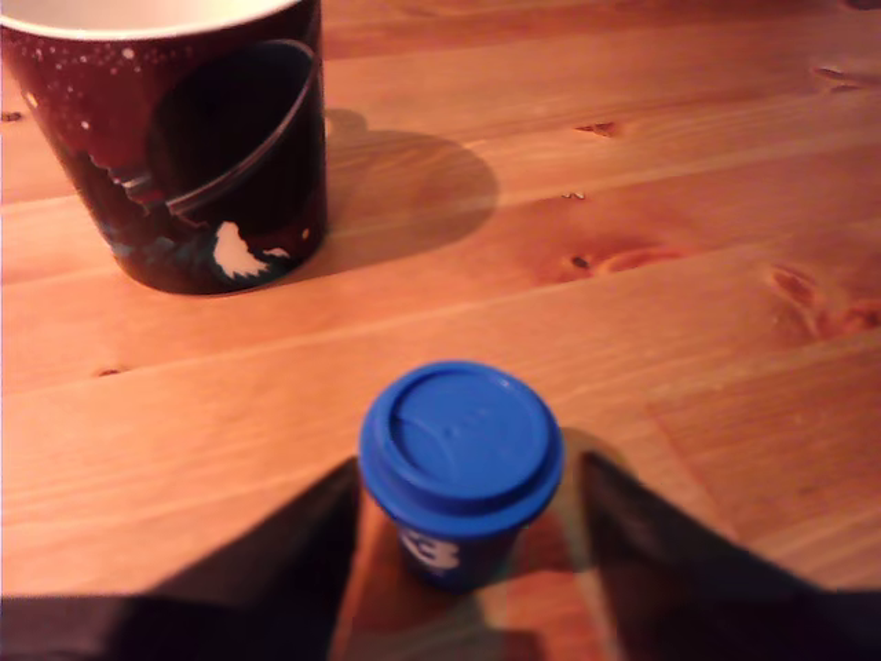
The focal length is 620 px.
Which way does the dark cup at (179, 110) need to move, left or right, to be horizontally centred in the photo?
right

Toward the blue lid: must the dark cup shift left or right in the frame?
right

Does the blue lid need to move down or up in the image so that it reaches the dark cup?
up

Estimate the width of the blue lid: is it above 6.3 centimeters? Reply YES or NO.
NO

